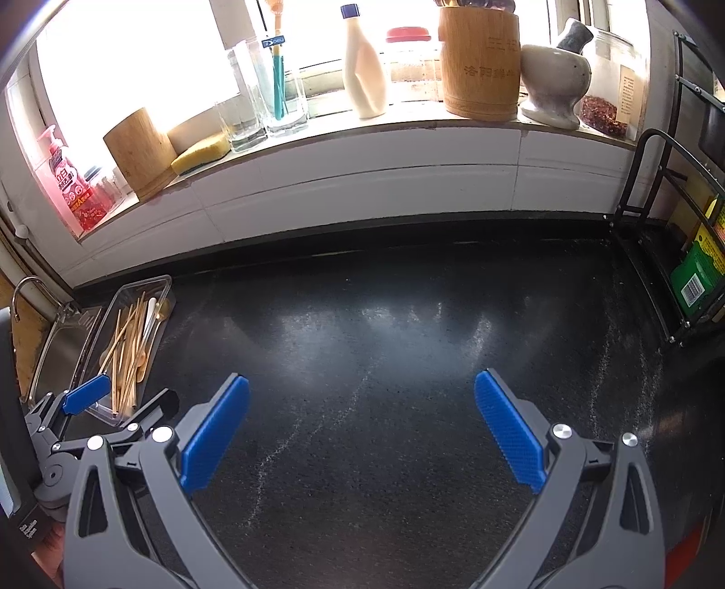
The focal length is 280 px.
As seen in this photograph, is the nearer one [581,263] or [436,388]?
[436,388]

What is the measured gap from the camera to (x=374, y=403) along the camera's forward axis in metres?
0.26

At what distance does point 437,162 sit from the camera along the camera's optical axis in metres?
0.30

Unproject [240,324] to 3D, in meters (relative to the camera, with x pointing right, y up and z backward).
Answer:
(-0.170, -0.037, -0.355)

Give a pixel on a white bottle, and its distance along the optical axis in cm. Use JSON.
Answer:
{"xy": [363, 64], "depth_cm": 23.0}

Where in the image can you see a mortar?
(551, 86)

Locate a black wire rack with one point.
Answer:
(667, 256)

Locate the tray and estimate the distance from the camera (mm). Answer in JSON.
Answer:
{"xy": [147, 347], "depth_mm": 356}

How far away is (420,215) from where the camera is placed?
0.36 meters

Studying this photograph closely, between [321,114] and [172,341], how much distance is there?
410mm

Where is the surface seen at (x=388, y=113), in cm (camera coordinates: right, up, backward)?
(2.9, 22.3, -28.5)

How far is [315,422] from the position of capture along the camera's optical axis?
26.0 centimetres

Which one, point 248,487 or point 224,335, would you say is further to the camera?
point 224,335

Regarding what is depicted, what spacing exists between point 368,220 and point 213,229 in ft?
0.82

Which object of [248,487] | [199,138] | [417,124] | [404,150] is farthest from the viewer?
[199,138]

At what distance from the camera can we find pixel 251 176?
320 millimetres

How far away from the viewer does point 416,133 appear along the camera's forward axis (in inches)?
10.68

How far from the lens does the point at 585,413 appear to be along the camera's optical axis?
0.20 metres

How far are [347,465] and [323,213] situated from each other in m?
0.31

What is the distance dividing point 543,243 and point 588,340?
0.16 metres

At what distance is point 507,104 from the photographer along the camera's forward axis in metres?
0.23
